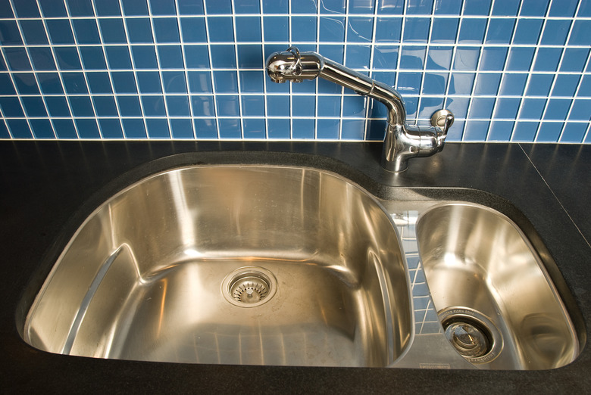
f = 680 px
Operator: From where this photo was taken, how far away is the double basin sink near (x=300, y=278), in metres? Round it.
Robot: 1.15 m.
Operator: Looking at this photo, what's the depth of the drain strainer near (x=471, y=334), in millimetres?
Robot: 1013 mm.
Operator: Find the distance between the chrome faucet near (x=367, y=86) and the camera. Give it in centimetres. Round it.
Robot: 101 cm.
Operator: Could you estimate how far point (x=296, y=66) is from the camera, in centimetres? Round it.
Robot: 95 cm.
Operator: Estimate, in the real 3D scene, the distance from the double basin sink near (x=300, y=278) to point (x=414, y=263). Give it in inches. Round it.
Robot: 11 in.
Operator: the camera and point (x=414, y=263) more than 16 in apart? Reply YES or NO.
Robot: YES.
